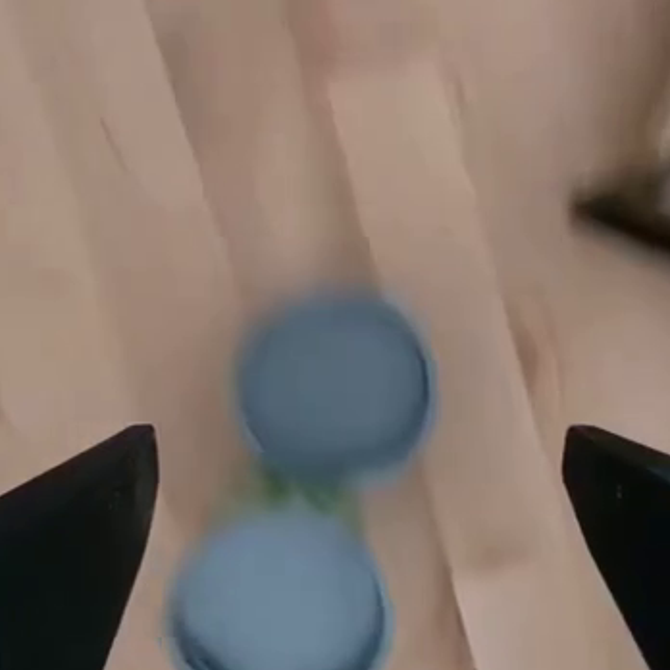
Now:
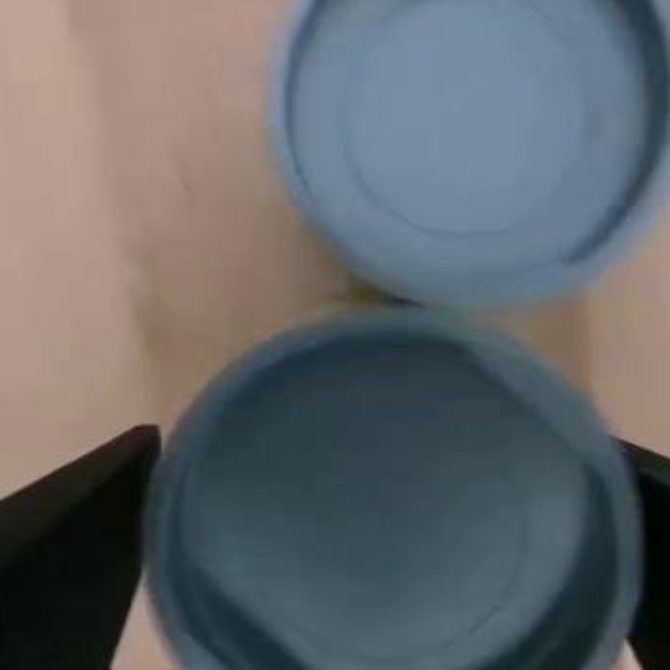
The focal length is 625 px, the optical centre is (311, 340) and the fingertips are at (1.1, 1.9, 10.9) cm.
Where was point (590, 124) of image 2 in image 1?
[384, 384]
